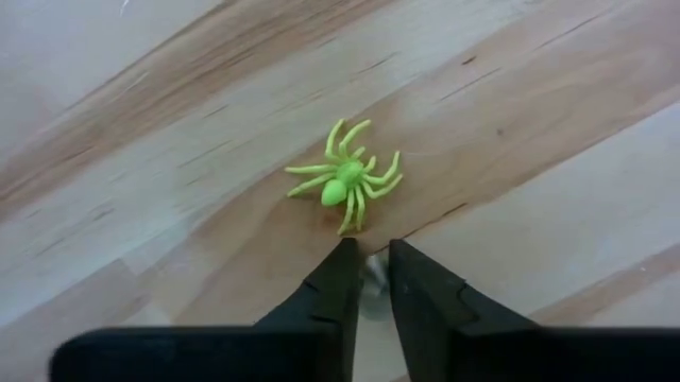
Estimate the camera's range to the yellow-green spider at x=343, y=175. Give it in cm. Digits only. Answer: 10.1
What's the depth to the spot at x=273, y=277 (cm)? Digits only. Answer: 11.2
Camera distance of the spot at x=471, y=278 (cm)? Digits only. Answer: 11.2
